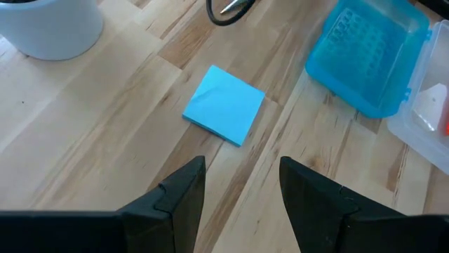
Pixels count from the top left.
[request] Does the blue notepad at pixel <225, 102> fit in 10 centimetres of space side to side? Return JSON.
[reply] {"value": true}
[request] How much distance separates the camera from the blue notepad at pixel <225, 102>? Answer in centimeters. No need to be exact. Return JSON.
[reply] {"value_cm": 27}
